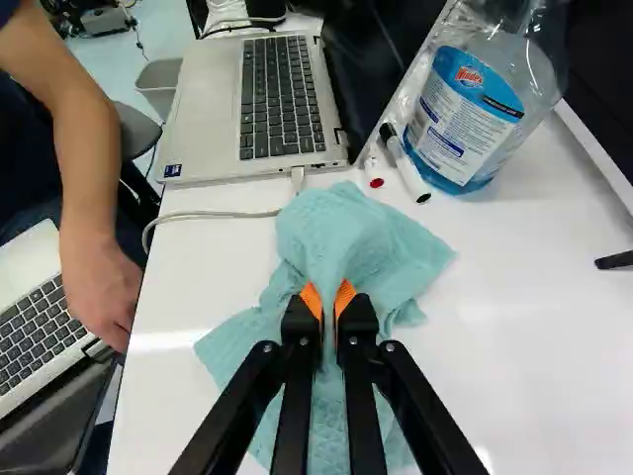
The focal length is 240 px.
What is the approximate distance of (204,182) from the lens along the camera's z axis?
274 millimetres

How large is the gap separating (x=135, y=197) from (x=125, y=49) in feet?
7.646

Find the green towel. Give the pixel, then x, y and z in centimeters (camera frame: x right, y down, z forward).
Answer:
[346,238], at (1.5, -0.5, 16.7)

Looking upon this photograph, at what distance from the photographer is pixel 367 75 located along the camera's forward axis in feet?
0.825

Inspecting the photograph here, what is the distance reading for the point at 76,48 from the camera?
193.6 cm

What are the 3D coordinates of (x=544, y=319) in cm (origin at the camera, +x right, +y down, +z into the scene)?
(19.6, 6.5, 20.8)

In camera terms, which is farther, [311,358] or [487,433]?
[487,433]

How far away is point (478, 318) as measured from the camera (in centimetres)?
20.8

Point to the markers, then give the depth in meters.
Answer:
(405, 166), 0.271 meters

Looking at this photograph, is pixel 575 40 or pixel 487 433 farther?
pixel 575 40

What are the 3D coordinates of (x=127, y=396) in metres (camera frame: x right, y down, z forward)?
(-0.158, 0.119, 0.182)

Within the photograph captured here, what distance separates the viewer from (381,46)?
22.8 cm

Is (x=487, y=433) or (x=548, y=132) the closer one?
(x=487, y=433)

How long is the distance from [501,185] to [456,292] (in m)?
0.152

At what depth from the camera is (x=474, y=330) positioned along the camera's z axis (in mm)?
204

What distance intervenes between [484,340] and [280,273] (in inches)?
7.28

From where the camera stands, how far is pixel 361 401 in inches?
3.83

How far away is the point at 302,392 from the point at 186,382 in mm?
141

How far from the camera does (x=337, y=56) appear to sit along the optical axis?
0.331m
